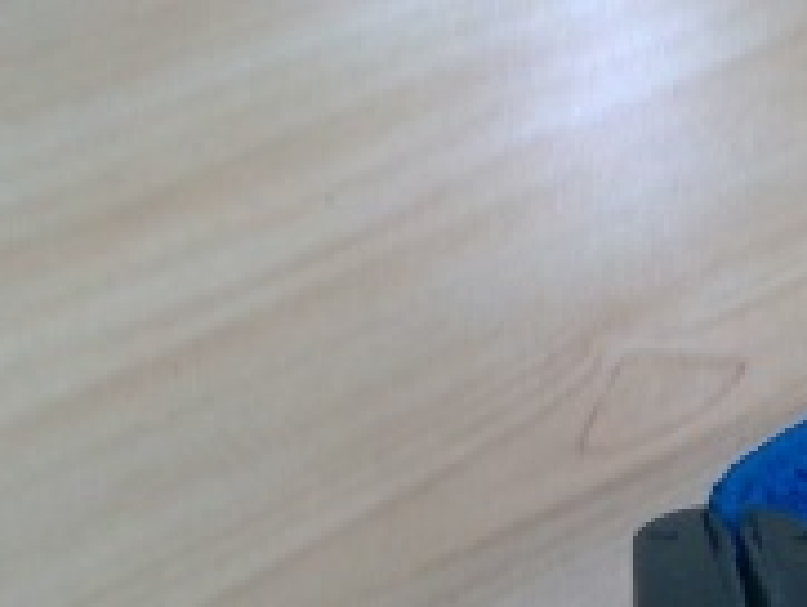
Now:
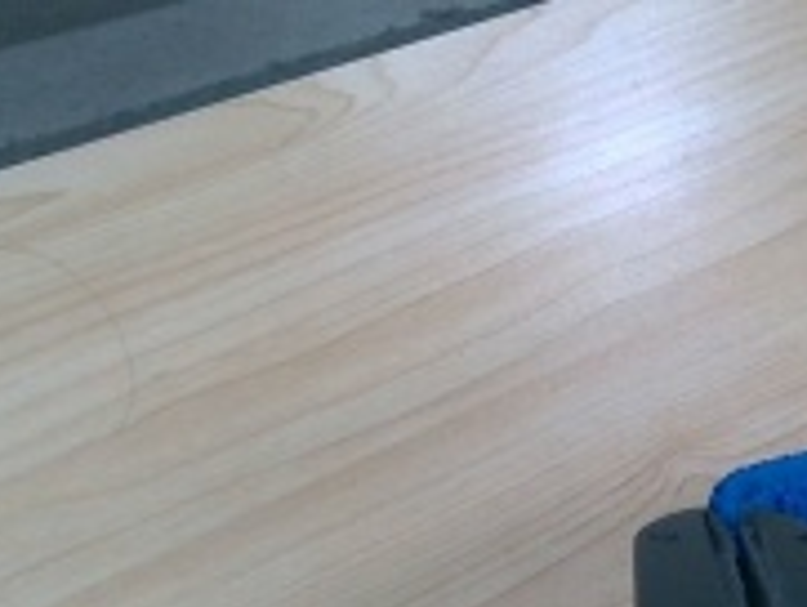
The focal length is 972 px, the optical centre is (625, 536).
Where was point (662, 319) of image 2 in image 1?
[598, 156]
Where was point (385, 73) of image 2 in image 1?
out of view
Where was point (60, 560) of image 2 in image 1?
out of view
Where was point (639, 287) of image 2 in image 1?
[570, 118]
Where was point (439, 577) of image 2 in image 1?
[283, 494]
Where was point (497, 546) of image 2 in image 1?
[365, 451]
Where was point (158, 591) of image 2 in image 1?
out of view
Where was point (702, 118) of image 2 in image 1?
out of view
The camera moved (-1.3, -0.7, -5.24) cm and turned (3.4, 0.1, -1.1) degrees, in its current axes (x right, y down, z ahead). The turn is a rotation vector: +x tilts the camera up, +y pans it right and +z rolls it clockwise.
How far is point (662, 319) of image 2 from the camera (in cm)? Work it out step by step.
Match in image 1: (598, 156)
Lens distortion: small
Without the rotation = (598, 156) rotated by (-3.4, -0.1, 1.1) degrees = (603, 221)
Shift in y = 221 - 319 = -98 px
Pixels from centre = 221 - 536 = -315 px
Depth = (focal length * move down - pixels from centre * move ahead) / shift = (972 * (-0.7) - (-315) * (-5.24)) / (-98) = (-680.4 - 1650.6) / (-98) = -2331 / (-98) = 23.8 cm
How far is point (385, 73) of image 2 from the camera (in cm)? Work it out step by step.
Match in image 1: out of view, so can't triangulate
Depth ≈ 28.3 cm
